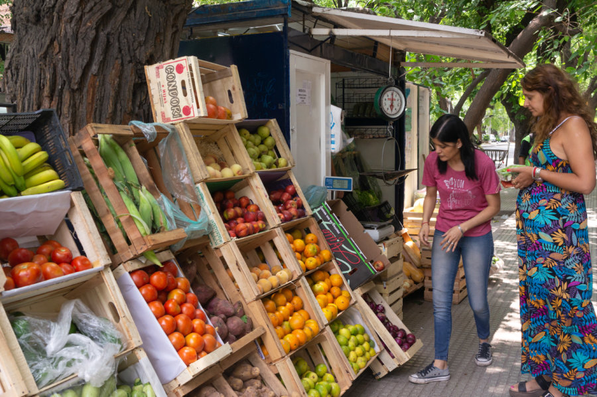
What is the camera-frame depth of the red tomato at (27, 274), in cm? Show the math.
Edges: (11, 278), (41, 269)
True size across the line of sight ≈ 13.5 cm
Size in the image = √((41 - 11)² + (278 - 269)²) = 31 px
Focal length ≈ 530 px
Depth = focal length × true size / size in the image = 530 × 13.5 / 31 = 230.8 cm
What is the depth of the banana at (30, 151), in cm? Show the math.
Edges: (18, 156), (39, 144)
True size across the line of sight ≈ 11.9 cm
Size in the image = √((39 - 18)² + (156 - 144)²) = 24 px
Depth = focal length × true size / size in the image = 530 × 11.9 / 24 = 262.8 cm
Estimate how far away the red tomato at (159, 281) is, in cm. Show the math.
Edges: (159, 270), (159, 290)
True size across the line of sight ≈ 10.5 cm
Size in the image = 290 - 270 = 20 px
Depth = focal length × true size / size in the image = 530 × 10.5 / 20 = 278.2 cm
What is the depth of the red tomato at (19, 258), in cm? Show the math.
Edges: (7, 259), (33, 252)
True size across the line of sight ≈ 12.2 cm
Size in the image = √((33 - 7)² + (259 - 252)²) = 27 px
Depth = focal length × true size / size in the image = 530 × 12.2 / 27 = 239.5 cm
